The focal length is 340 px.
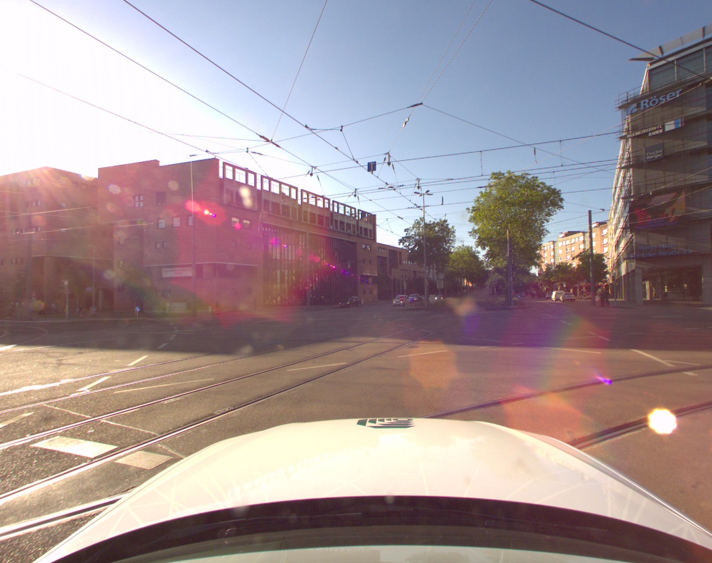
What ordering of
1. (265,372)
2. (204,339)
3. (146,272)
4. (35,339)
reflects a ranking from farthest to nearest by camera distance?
(146,272)
(35,339)
(204,339)
(265,372)

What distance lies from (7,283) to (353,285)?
5382 centimetres

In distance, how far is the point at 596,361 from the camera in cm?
712

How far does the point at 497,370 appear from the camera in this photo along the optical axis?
22.1ft

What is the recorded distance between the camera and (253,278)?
171 feet

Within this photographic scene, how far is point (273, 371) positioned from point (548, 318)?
17781 millimetres

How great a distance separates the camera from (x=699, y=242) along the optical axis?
3058 cm

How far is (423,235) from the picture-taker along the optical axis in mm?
52612

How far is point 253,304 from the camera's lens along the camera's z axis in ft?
167

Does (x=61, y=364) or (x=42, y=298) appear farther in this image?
(x=42, y=298)

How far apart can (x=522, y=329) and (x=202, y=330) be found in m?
16.8

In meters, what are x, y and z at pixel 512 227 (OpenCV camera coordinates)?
(19.25, -6.51, 40.67)

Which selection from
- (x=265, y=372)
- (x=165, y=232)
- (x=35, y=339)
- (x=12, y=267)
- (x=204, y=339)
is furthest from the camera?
(x=12, y=267)

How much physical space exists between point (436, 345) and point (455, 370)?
12.2 feet

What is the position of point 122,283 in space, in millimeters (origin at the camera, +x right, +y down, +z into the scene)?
(-33058, 258, 51530)

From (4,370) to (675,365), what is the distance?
15633 mm

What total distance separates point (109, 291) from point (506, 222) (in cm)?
6026

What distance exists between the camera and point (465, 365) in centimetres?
734

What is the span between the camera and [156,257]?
4960cm

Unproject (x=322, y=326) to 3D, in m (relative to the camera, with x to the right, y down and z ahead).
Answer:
(-1.78, 2.48, 19.07)

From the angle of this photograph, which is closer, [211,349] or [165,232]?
[211,349]

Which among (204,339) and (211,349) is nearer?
(211,349)

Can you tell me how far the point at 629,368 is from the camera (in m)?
6.43
